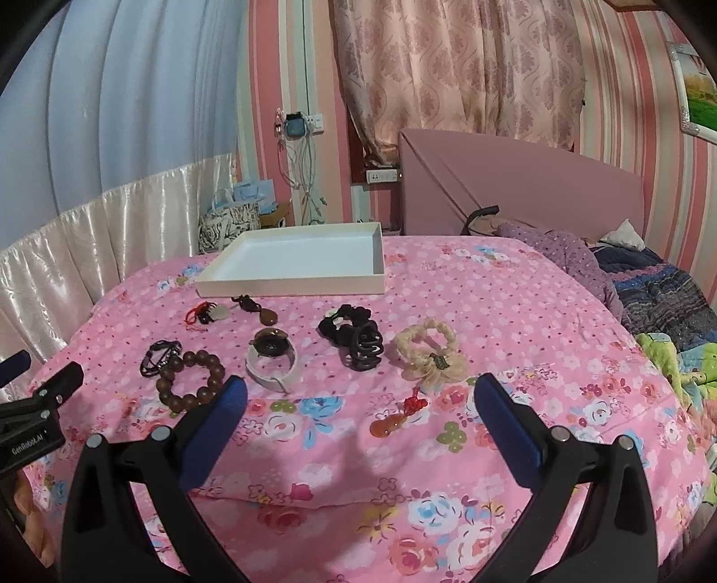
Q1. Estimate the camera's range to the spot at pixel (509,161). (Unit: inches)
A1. 44.2

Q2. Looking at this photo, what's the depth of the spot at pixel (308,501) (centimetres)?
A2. 16.7

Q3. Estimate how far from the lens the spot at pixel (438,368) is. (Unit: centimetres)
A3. 27.0

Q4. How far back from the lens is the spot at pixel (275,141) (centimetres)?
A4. 112.8

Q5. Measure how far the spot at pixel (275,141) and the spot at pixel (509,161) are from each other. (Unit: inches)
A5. 45.5

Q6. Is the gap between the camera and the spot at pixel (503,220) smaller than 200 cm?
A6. yep

